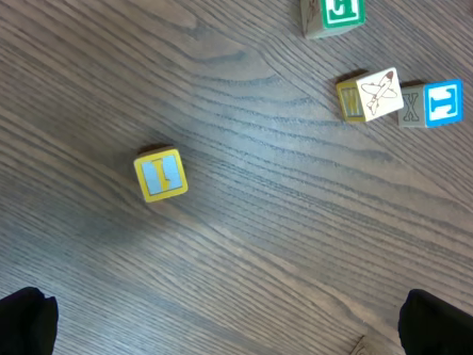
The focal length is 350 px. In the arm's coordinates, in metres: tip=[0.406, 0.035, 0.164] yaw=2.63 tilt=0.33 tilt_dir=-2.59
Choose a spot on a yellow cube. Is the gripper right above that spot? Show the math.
Yellow cube: pixel (161, 176)
Spot straight below the gripper: (178, 194)
Error right in the image ≈ -0.013 m
Error up in the image ≈ 0.018 m
Image right, in the arm's axes = (cos(yaw), sin(yaw)) = (cos(2.63), sin(2.63)) = (-0.872, 0.490)
Image up, in the arm's axes = (-sin(yaw), cos(yaw)) = (-0.490, -0.872)
Move = error right × image right + error up × image up = -0.013 × (-0.872, 0.490) + 0.018 × (-0.490, -0.872) = (0.003, -0.022) m
Goal = tip + move = (0.406, 0.035) + (0.003, -0.022) = (0.409, 0.013) m
Length of the move = √(0.003² + (-0.022)²) = 0.022 m
Lined up (within 0.02 m)? 0.022 ≥ 0.02, so no
